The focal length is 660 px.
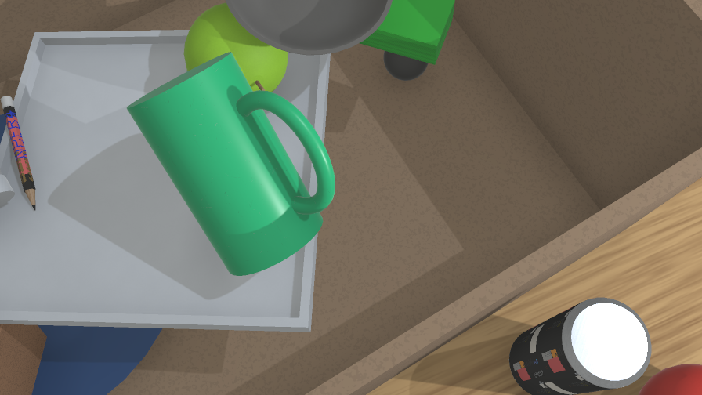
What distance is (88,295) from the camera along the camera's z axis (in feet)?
1.406

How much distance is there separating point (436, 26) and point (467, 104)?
5.35 inches

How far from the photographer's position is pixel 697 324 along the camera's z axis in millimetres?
527

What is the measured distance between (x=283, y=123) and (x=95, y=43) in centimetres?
17.1

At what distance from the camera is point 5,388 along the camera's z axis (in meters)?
0.438

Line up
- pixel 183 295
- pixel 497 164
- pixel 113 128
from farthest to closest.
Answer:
1. pixel 497 164
2. pixel 113 128
3. pixel 183 295

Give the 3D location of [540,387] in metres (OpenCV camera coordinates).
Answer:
(0.133, 0.133, 0.464)

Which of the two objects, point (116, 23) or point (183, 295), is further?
point (116, 23)

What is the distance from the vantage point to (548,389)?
45.5 cm

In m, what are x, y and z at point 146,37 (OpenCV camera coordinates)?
(-0.157, -0.123, 0.505)

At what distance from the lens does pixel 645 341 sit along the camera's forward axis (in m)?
0.388

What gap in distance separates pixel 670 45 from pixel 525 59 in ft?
0.516

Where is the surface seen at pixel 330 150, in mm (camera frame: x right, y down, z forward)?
(-18, -40, 566)

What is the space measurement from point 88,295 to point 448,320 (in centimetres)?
24.9

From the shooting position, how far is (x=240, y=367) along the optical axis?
50.4 cm

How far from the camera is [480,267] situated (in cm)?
53.5

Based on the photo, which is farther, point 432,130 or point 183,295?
point 432,130

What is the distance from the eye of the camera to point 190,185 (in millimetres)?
363

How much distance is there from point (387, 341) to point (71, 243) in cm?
24.1

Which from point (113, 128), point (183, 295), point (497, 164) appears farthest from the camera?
point (497, 164)

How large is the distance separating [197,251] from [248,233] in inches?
3.19

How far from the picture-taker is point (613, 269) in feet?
1.772

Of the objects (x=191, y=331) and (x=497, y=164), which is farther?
(x=497, y=164)
